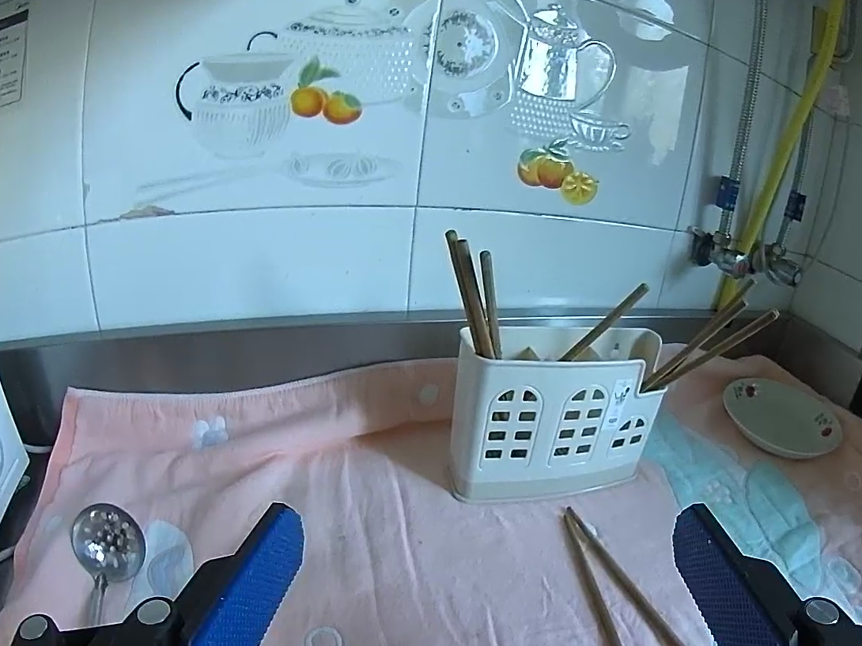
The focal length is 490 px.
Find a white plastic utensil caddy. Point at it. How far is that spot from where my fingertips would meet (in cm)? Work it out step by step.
Where the fingertips would meet: pixel (487, 501), depth ≈ 13.1 cm
White plastic utensil caddy: pixel (538, 428), depth ≈ 39.7 cm
Ahead = object depth - fingertip depth = 39.7 - 13.1 = 26.6 cm
Right of the fingertips ≈ 4.1 cm
Down from the fingertips ≈ 1.0 cm
Total distance = sqrt(ahead^2 + right^2 + down^2) = sqrt(26.6^2 + 4.1^2 + 1.0^2) = 26.9 cm
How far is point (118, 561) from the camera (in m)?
0.266
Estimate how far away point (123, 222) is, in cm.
33.5
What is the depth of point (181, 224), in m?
0.361
